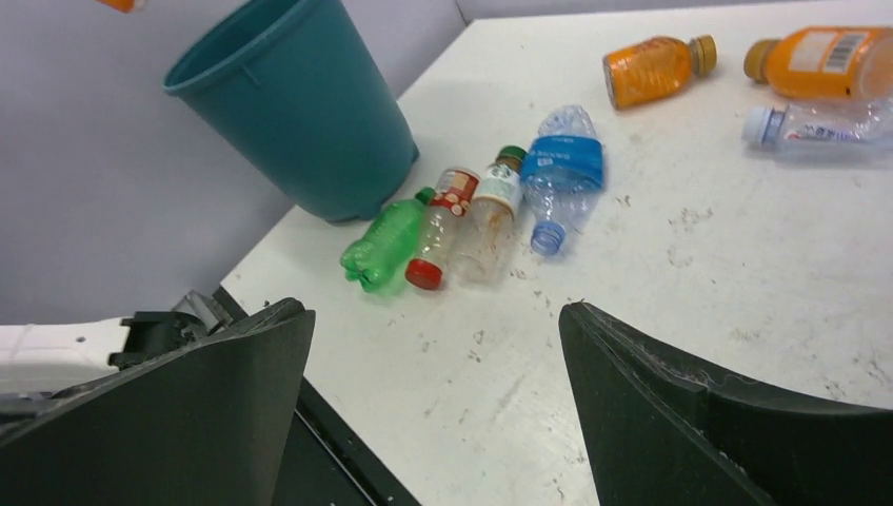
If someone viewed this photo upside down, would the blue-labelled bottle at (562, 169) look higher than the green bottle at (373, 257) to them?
no

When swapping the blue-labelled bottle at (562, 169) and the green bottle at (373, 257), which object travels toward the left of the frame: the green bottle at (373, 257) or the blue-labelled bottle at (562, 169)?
the blue-labelled bottle

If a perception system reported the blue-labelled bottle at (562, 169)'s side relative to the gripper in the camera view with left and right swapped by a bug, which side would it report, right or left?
left

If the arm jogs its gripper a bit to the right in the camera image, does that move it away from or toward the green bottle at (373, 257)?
away from

